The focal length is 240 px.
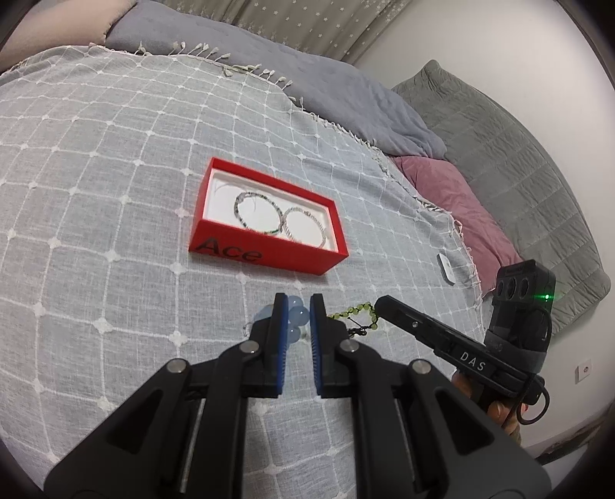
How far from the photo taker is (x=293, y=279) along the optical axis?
0.290 m

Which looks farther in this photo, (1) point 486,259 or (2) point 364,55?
(2) point 364,55

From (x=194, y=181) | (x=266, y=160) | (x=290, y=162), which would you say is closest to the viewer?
(x=194, y=181)

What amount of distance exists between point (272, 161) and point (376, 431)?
415 millimetres

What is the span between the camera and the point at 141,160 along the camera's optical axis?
0.822ft

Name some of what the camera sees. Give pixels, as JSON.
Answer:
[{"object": "green bead bracelet", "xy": [358, 309]}]

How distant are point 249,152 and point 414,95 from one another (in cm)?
143.3

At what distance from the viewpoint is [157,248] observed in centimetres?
21.2

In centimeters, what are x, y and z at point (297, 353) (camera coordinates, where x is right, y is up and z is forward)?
(0.0, -12.0, 23.7)

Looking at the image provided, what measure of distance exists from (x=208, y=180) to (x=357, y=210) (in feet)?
1.062

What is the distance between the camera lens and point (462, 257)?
623 mm

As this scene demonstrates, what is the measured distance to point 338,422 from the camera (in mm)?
205

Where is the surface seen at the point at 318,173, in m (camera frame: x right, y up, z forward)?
(0.044, 0.139, 0.468)

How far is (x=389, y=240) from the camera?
1.576 feet

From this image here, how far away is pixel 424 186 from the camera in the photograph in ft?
2.611

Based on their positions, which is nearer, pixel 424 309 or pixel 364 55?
pixel 424 309

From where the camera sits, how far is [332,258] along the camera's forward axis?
28.3 cm

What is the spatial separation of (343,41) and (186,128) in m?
2.218
